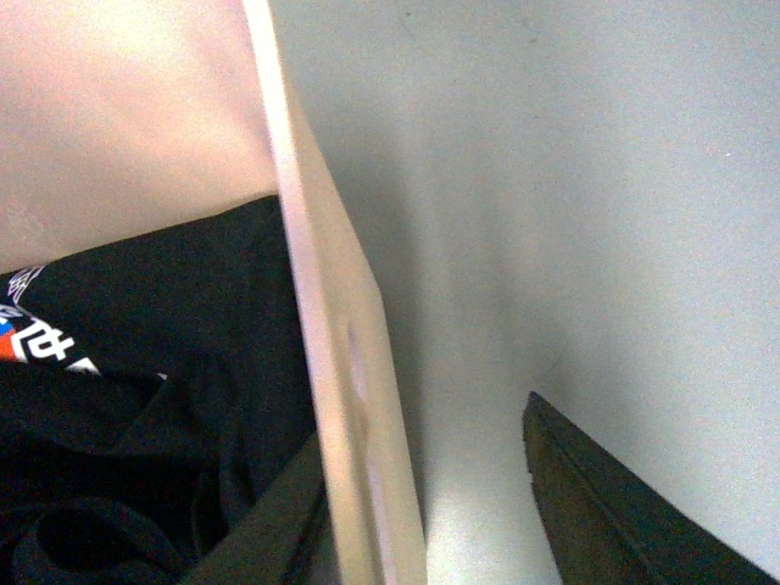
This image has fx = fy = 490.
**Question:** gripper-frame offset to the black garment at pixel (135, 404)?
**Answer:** left 5.5 inches, down 4.0 inches and forward 4.4 inches

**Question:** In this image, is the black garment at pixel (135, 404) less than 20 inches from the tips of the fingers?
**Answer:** yes

